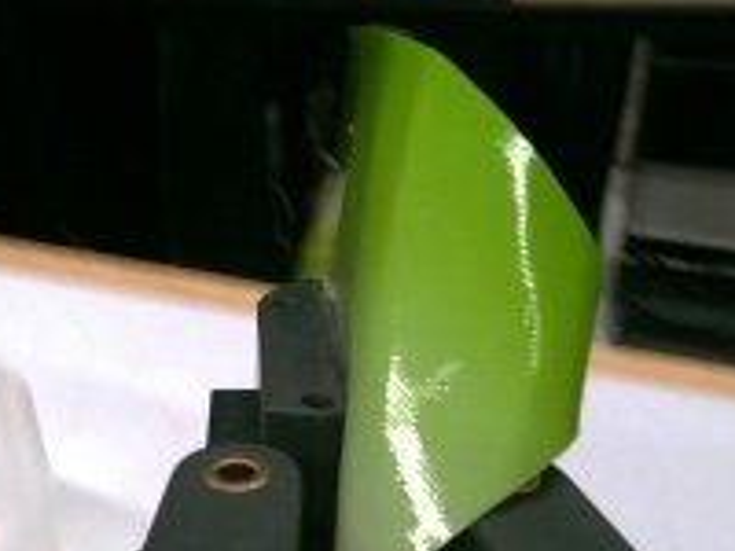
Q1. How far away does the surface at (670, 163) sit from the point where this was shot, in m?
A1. That's 1.578 meters.

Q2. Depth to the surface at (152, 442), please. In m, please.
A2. About 0.378 meters.

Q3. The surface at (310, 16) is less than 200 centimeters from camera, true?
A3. Yes

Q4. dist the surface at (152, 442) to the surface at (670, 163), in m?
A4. Estimated: 1.397 meters.

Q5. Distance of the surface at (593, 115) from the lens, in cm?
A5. It's about 159.1 centimeters away.

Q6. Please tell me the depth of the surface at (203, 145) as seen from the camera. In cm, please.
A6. Its depth is about 147.5 centimeters.

